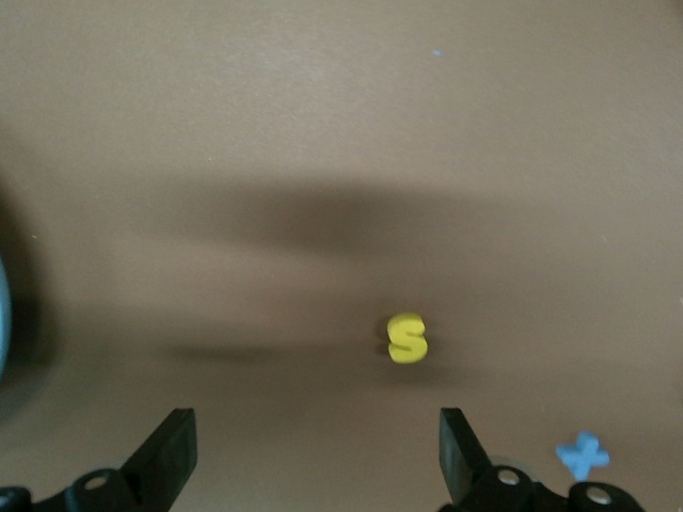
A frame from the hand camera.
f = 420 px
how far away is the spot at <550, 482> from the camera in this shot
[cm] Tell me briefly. It's roughly 25.8 centimeters from the lens.
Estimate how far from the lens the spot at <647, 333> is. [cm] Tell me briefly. Somewhere near 23.3 centimeters.
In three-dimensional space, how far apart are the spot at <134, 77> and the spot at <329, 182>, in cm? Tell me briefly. Around 9.7 centimeters.
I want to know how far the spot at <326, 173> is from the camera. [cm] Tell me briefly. I'd estimate 19.6 centimeters.
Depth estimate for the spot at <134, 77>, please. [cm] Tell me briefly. Around 18.0 centimeters.
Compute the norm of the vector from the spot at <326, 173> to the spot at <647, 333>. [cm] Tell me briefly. About 20.2 centimeters.
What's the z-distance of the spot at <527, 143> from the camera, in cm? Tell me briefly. The depth is 19.9 centimeters.
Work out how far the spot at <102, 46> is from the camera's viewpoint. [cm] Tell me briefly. I'd say 17.6 centimeters.
